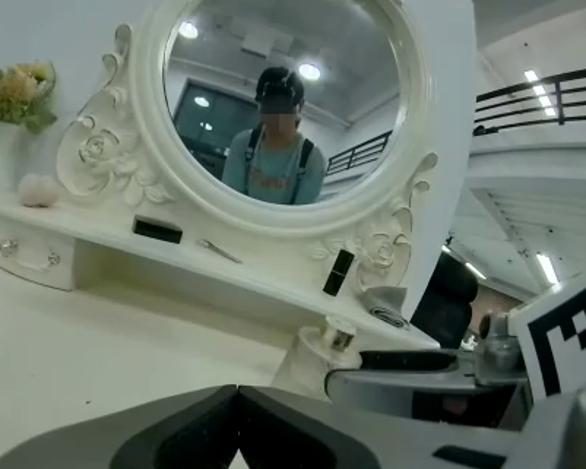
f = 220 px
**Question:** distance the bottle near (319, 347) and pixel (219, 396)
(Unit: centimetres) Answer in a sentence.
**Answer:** The direct distance between the bottle near (319, 347) and pixel (219, 396) works out to 11.8cm.

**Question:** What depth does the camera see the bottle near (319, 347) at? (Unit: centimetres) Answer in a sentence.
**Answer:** Seen from the camera, the bottle near (319, 347) lies at a depth of 17.9cm.

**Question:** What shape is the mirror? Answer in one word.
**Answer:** Round

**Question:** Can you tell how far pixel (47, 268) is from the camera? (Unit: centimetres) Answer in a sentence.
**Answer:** The estimated depth of pixel (47, 268) from the camera is 15.8cm.

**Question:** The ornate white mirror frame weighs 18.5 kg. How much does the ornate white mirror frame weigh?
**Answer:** The ornate white mirror frame weighs 18.5 kg.

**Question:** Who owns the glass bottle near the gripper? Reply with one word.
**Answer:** Unknown

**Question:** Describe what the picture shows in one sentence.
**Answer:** A gripper reaches over a white vanity table with small items on its shelf, and a person wearing a backpack is reflected in the mirror.

